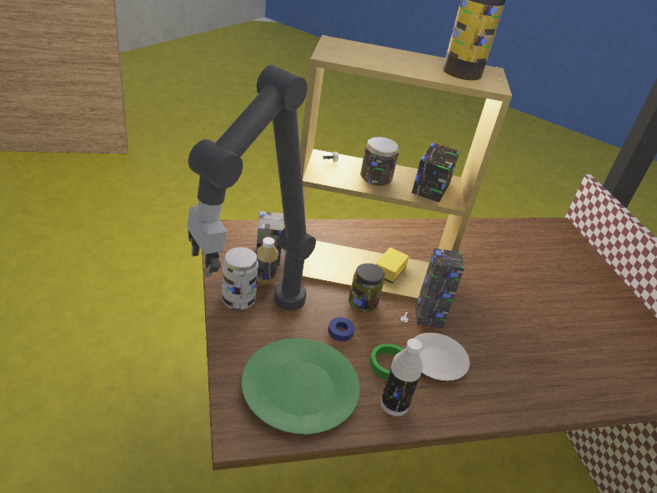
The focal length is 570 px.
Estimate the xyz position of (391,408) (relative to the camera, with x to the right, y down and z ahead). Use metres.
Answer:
(0.138, 0.354, 1.240)

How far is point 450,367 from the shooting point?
1.381 m

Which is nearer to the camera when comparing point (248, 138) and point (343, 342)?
point (248, 138)

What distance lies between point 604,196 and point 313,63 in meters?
1.154

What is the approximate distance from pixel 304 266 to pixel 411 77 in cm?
62.1

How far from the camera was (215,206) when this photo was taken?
3.336 ft

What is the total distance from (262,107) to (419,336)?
724 millimetres

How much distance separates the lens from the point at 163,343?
7.010ft

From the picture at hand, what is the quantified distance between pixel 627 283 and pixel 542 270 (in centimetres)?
26.7

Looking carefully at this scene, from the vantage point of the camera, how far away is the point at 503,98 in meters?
1.193

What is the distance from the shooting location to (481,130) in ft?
4.450

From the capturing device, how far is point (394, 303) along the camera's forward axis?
1.544m

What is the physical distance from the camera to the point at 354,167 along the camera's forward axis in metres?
1.466

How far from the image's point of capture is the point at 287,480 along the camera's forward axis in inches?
69.78

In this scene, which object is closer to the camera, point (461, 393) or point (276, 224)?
point (461, 393)

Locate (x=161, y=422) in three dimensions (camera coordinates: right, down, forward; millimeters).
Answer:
(-551, 580, 1872)

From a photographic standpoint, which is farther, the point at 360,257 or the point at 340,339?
the point at 360,257
